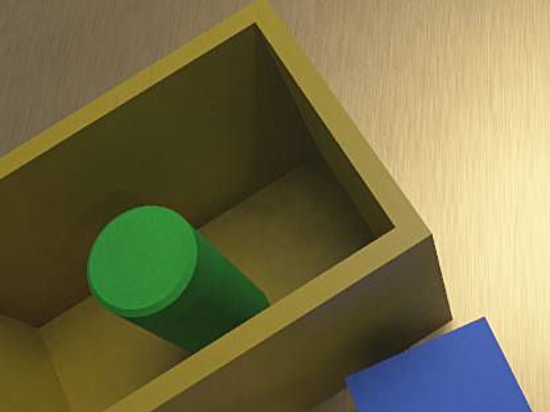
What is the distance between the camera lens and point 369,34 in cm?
25.6

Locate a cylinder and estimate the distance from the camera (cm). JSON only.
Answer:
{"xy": [169, 279], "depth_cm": 16.6}

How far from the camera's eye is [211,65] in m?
0.18

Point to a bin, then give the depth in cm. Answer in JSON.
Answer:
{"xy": [32, 325], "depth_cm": 24.1}

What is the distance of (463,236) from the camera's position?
0.718ft

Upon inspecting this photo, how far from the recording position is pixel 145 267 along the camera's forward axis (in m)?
0.17

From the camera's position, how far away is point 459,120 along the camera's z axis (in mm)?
234

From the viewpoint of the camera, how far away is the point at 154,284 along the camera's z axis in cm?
16.7

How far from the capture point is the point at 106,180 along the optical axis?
20.0 cm

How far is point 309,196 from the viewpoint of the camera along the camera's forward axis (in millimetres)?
235
